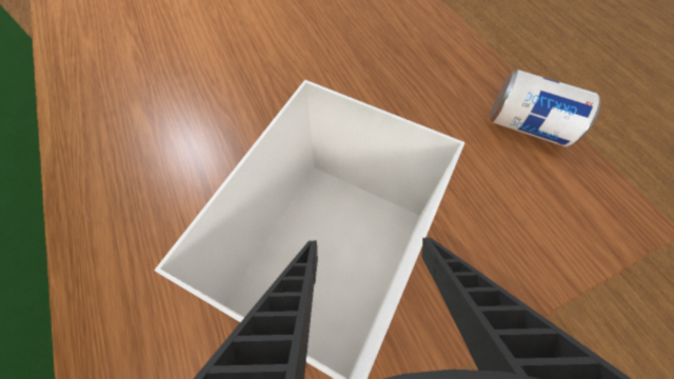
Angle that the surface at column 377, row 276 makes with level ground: 0°
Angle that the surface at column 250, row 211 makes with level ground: 90°
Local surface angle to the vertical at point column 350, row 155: 0°
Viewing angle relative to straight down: 28°
